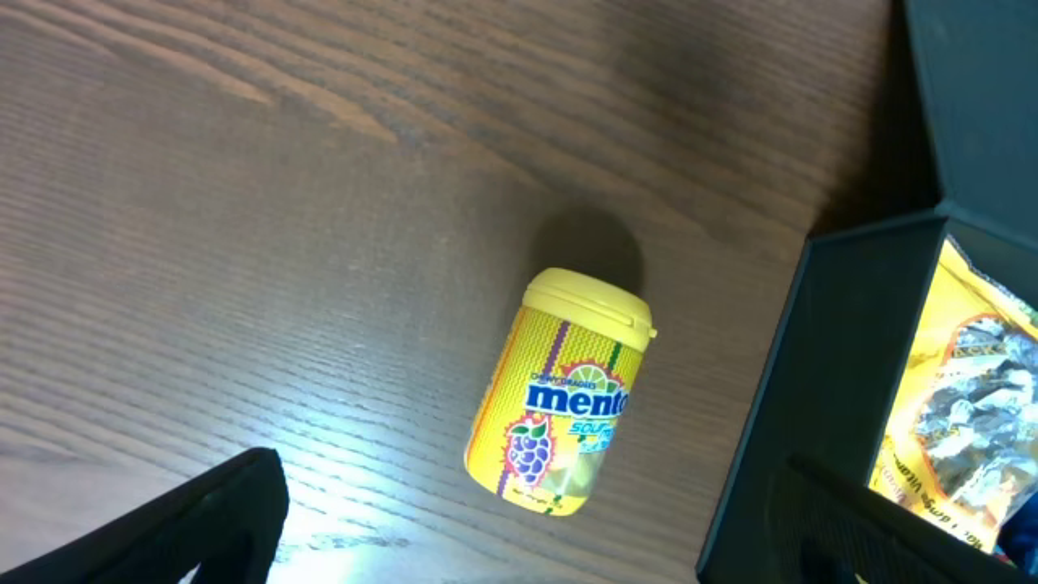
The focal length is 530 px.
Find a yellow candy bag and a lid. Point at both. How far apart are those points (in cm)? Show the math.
Yellow candy bag: at (957, 468), depth: about 20.3 cm
Lid: at (574, 297), depth: about 20.4 cm
Gap across the image: about 16.3 cm
Depth gap = 20.4 - 20.3 = 0.1 cm
Distance = sqrt(gap across the image^2 + depth gap^2) = sqrt(16.3^2 + 0.1^2) = 16.3 cm
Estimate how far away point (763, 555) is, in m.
0.222
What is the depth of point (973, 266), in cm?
20.2
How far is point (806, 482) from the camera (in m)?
0.084
